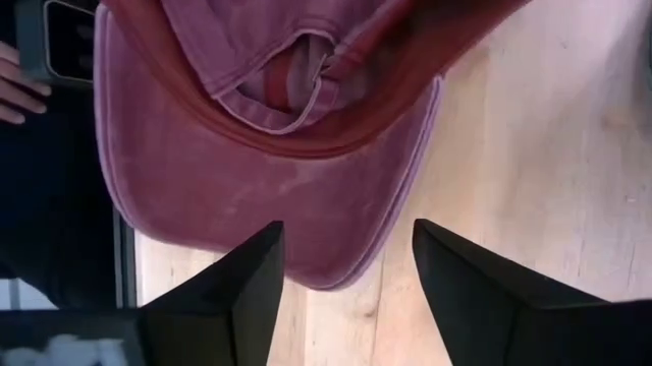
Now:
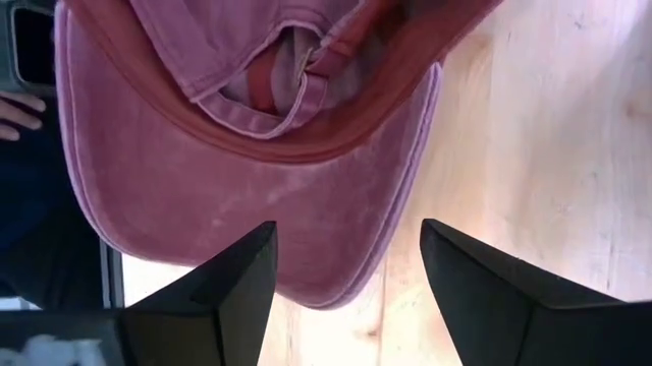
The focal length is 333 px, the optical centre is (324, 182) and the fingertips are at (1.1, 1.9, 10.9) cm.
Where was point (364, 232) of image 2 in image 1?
[368, 223]
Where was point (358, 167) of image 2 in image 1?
[364, 163]
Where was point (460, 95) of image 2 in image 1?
[458, 102]
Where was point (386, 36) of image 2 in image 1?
[395, 46]
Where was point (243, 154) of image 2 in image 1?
[258, 147]
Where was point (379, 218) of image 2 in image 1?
[382, 210]
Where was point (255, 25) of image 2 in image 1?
[273, 29]
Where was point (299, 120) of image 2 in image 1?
[311, 119]
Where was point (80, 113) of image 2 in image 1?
[114, 107]
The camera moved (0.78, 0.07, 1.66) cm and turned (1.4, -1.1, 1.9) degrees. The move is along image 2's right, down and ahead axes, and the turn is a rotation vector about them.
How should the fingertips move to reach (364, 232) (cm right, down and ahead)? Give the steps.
Match in image 1: (368, 223)
Lens distortion: small
Without the rotation = (368, 223) rotated by (-1.4, 1.1, -1.9) degrees = (376, 230)
Parallax in x = 376 - 364 = 12 px
Pixels from centre = 376 - 324 = 52 px
Depth = (focal length * move right - pixels from centre * move ahead) / parallax = (333 * 0.78 - 52 * 1.66) / 12 = (259.74 - 86.32) / 12 = 173.42 / 12 = 14.5 cm
Right of the camera = (x - centre x) * depth / focal length = (364 - 324) * 14.5 / 333 = 1.7 cm
Down from the camera = (y - centre y) * depth / focal length = (232 - 182) * 14.5 / 333 = 2.2 cm
Offset = (right, down, depth) - fingertips = (1.7, 2.2, 14.5) - (1.1, 1.9, 10.9) = (0.6, 0.3, 3.6) cm
Would the fingertips close on that exact spot? no
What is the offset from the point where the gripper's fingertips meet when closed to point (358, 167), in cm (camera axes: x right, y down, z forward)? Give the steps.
Match in image 1: (364, 163)
Lens distortion: small
Without the rotation = (364, 163) rotated by (-1.4, 1.1, -1.9) degrees = (370, 170)
Parallax in x = 370 - 358 = 12 px
Pixels from centre = 370 - 324 = 46 px
Depth = (focal length * move right - pixels from centre * move ahead) / parallax = (333 * 0.78 - 46 * 1.66) / 12 = (259.74 - 76.36) / 12 = 183.38 / 12 = 15.3 cm
Right of the camera = (x - centre x) * depth / focal length = (358 - 324) * 15.3 / 333 = 1.6 cm
Down from the camera = (y - centre y) * depth / focal length = (167 - 182) * 15.3 / 333 = -0.7 cm
Offset = (right, down, depth) - fingertips = (1.6, -0.7, 15.3) - (1.1, 1.9, 10.9) = (0.5, -2.6, 4.4) cm
Would the fingertips close on that exact spot? no
